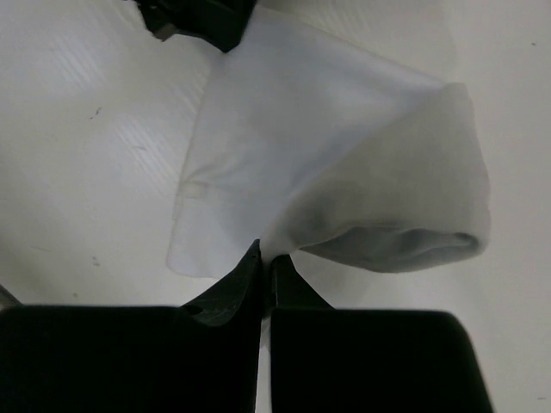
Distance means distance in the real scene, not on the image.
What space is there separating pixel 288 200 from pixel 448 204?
12.1 cm

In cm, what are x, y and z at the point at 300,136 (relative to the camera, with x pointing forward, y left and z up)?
(24.2, -1.3, 4.8)

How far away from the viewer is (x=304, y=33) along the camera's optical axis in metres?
0.219

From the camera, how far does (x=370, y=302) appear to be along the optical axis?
0.291m

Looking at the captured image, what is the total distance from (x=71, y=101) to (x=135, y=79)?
4.8 cm

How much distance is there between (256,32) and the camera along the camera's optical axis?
219 millimetres

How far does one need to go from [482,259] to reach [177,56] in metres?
0.281

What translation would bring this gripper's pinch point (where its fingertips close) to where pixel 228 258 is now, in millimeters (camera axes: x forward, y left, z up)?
(126, 39, -25)

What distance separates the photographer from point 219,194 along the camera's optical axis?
0.256 metres

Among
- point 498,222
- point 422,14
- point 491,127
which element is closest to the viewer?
point 422,14

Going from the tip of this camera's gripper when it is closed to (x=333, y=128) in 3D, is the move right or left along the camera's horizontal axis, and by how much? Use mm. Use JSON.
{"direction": "right", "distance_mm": 42}

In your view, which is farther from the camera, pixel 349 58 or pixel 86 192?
pixel 86 192

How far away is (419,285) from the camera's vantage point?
28.5 centimetres

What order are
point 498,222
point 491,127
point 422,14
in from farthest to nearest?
point 498,222 > point 491,127 > point 422,14

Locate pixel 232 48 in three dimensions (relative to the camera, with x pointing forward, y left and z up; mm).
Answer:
(222, 33, 103)

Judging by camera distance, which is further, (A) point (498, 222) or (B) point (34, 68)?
(A) point (498, 222)

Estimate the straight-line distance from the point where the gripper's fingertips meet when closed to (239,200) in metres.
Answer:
0.114

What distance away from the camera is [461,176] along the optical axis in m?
0.250

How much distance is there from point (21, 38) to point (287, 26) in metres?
0.174

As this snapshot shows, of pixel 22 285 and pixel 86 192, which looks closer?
pixel 86 192

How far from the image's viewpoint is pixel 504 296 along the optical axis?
0.291m

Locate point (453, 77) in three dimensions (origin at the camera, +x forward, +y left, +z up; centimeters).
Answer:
(22.9, -11.6, 8.7)

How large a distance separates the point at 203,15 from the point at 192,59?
0.048 m

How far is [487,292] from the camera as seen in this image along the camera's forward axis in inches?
11.39

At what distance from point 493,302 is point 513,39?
21.1cm

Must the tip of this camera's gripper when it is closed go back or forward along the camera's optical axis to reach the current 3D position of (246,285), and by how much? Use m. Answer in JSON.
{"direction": "back", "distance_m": 0.056}

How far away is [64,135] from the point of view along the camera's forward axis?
0.788ft
